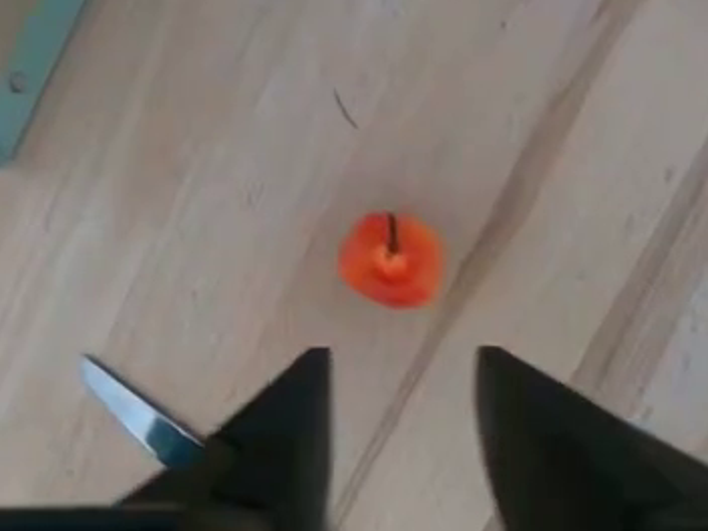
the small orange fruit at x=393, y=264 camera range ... 0.19 meters
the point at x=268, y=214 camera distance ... 0.21 meters
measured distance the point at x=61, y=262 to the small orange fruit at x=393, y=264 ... 0.12 meters
